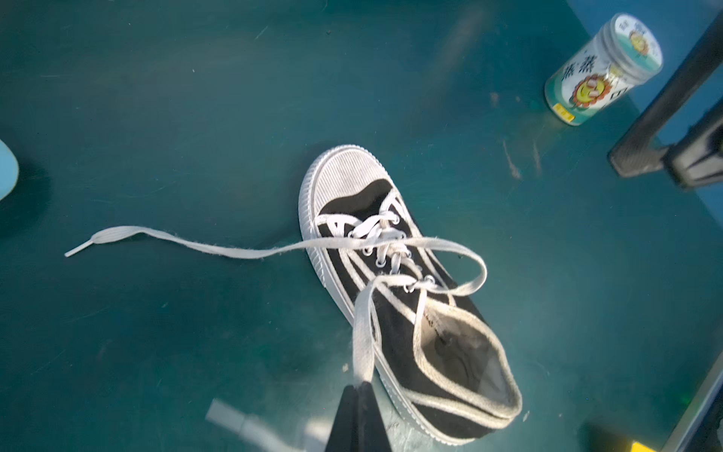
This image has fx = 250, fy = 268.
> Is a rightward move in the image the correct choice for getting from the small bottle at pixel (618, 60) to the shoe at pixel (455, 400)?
No.
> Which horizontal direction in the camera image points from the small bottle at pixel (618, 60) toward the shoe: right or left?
Left.
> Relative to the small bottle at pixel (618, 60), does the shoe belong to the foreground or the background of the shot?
The foreground.
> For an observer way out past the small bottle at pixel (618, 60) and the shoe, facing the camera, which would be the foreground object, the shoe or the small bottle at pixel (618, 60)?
The small bottle.
